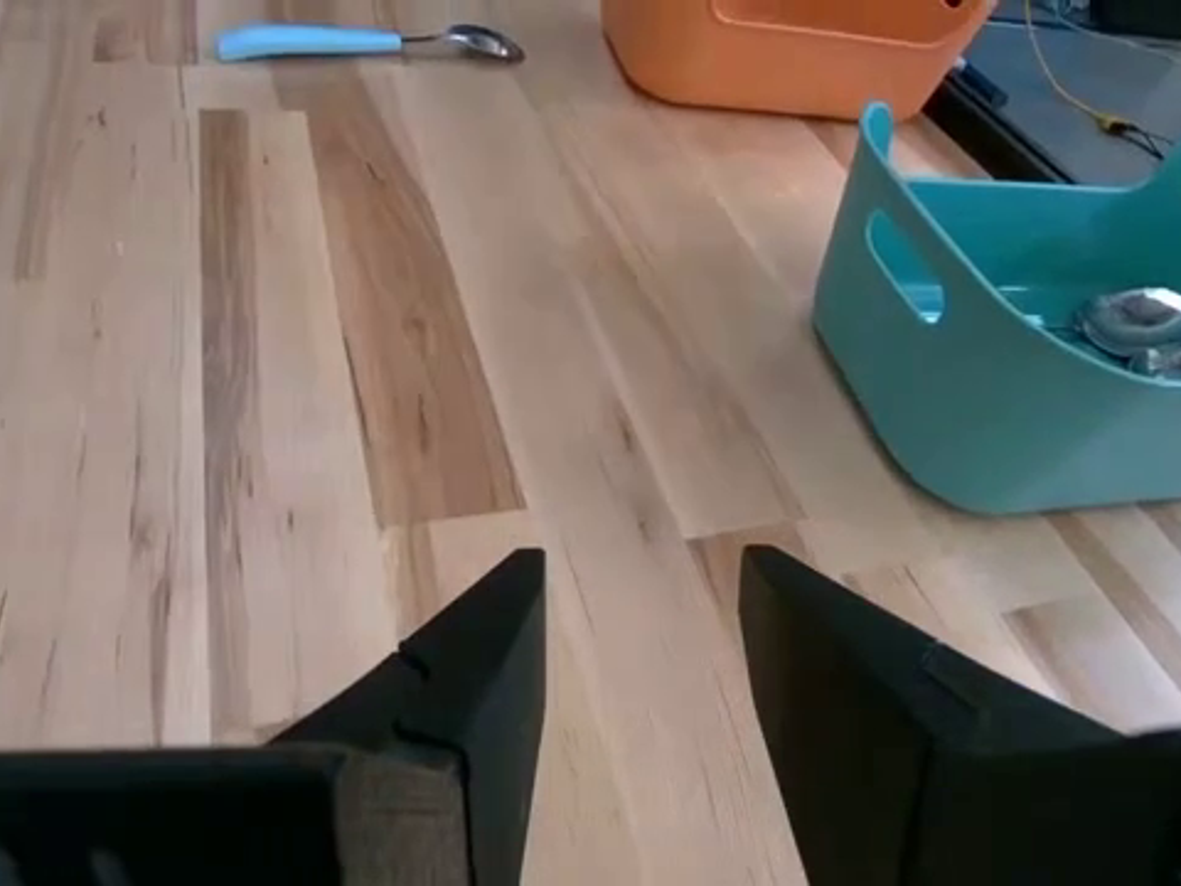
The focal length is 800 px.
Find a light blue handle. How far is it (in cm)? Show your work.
Location: (259, 40)
Edge pixels: (217, 44), (399, 35)
Size in pixels = √((399 − 217)² + (44 − 35)²) = 182 px
Real size ≈ 8.7 cm
Depth = focal length × real size ÷ size in pixels = 800 × 8.7 ÷ 182 = 38.2 cm
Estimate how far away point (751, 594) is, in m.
0.098
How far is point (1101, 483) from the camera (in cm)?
25.3
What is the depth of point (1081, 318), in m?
0.351
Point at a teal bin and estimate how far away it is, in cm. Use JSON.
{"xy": [1019, 427], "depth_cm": 22.9}
